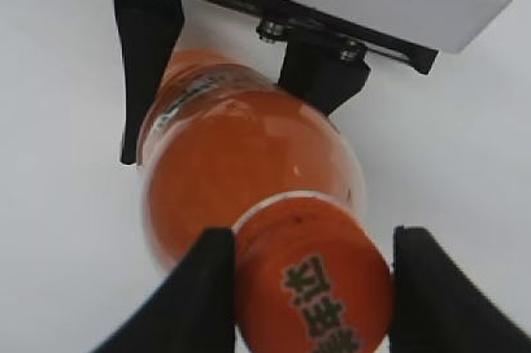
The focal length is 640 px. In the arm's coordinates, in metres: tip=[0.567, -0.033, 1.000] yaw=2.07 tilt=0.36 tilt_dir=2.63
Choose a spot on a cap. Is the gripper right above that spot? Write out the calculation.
Cap: pixel (313, 304)
Spot straight below the gripper: (316, 280)
Error right in the image ~ -0.004 m
Error up in the image ~ 0.000 m
Image right, in the arm's axes = (cos(yaw), sin(yaw)) = (cos(2.07), sin(2.07)) = (-0.479, 0.878)
Image up, in the arm's axes = (-sin(yaw), cos(yaw)) = (-0.878, -0.479)
Move = error right * image right + error up * image up = -0.004 * (-0.479, 0.878) + 0.000 * (-0.878, -0.479) = (0.002, -0.004) m
Goal = tip + move = (0.567, -0.033) + (0.002, -0.004) = (0.569, -0.037) m
Distance to move = sqrt(0.002**2 + (-0.004)**2) = 0.004 m
Lined up (within 0.02 m)? 0.004 < 0.02, so yes
